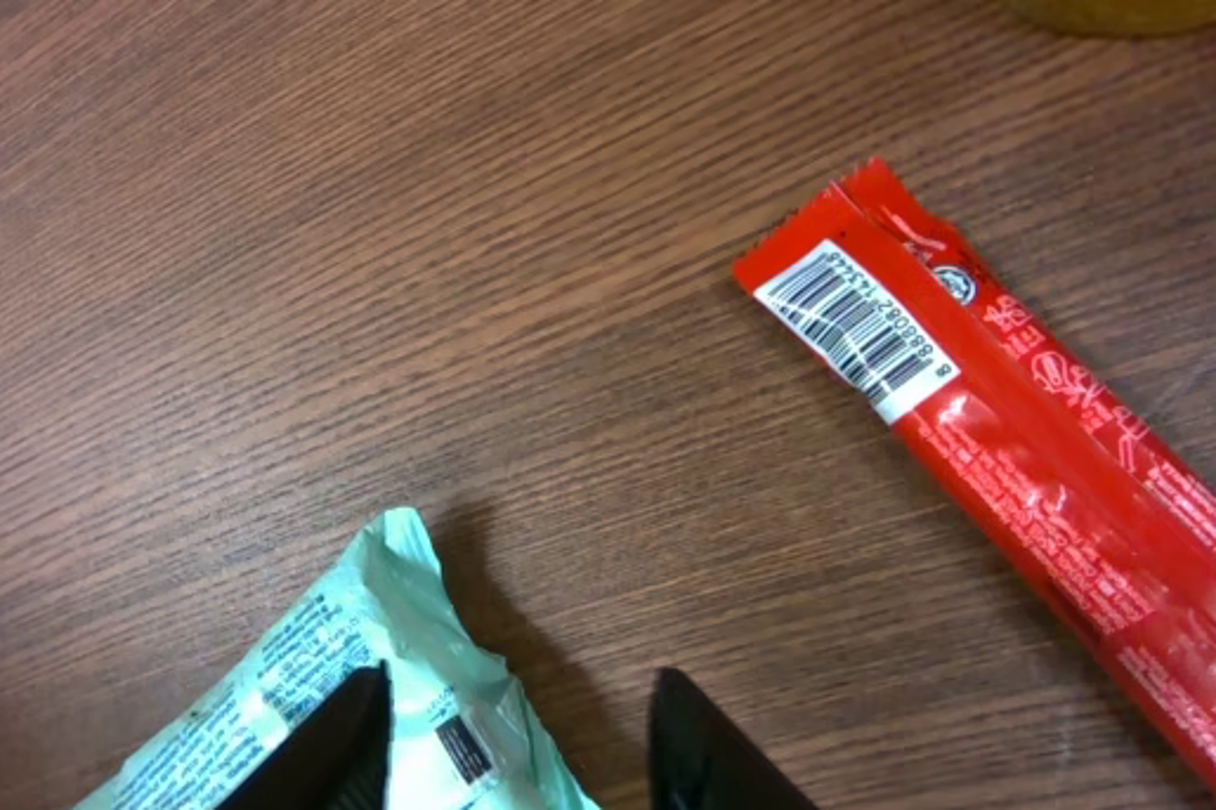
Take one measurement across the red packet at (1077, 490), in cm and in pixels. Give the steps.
Physical size ≈ 2.7 cm
Edge pixels: (1009, 555), (1145, 428)
Apparent size = √((1145 - 1009)² + (555 - 428)²) = 186 px
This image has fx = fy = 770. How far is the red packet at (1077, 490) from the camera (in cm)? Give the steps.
Distance = focal length · physical size / apparent size = 770 · 2.7 / 186 = 11.2 cm
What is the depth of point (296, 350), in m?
0.175
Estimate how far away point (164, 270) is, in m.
0.190
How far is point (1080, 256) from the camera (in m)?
0.128
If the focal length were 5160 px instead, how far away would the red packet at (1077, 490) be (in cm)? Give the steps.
Distance = focal length · physical size / apparent size = 5160 · 2.7 / 186 = 74.9 cm
